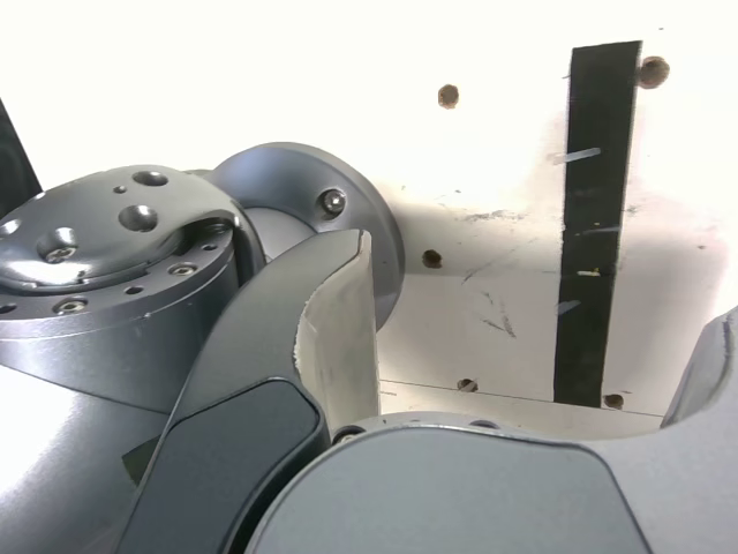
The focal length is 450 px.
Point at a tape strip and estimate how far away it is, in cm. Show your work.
Position in the image: (595, 219)
Edges: (563, 218), (620, 224)
Size in pixels = sqrt((620 - 563)**2 + (224 - 218)**2) = 57 px
True size ~ 2.0 cm
Depth = focal length * true size / size in pixels = 450 * 2.0 / 57 = 15.8 cm
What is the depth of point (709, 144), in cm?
14.6
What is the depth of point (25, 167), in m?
0.259
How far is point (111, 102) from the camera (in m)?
0.217
